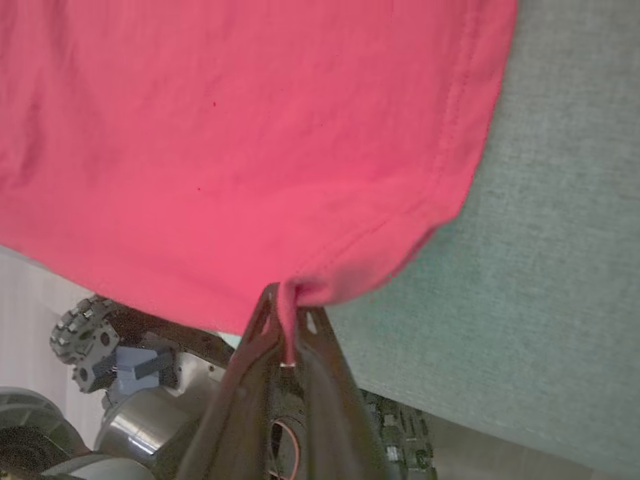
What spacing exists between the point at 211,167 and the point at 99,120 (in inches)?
3.66

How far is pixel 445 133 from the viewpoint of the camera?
143 millimetres

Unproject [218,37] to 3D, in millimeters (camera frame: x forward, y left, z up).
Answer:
(169, 52, 103)

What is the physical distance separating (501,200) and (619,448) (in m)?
0.120

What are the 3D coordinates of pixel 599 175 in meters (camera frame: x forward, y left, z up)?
(0.131, -0.103, 0.024)

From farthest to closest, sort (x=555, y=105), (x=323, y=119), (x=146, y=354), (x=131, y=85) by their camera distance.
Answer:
(x=146, y=354) > (x=131, y=85) > (x=323, y=119) > (x=555, y=105)

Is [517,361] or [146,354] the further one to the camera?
[146,354]

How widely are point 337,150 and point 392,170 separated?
2.7 cm

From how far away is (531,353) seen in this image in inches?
5.79

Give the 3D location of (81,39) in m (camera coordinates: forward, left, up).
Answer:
(0.202, 0.154, 0.131)

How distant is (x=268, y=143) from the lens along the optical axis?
0.553 feet

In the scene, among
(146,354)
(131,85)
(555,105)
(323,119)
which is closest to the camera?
(555,105)

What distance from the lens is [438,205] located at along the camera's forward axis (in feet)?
0.478

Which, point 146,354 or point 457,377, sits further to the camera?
point 146,354

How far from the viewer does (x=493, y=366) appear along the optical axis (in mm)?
154

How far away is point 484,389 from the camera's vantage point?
0.518 ft

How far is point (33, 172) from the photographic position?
23.0 cm

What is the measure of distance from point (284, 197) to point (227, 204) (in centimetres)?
3.5

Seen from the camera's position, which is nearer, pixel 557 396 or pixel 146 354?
pixel 557 396

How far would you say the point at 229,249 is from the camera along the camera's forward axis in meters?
0.170

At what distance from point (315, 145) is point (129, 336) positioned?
1.695ft

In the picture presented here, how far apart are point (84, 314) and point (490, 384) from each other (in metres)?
0.598

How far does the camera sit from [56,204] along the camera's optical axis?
8.77 inches
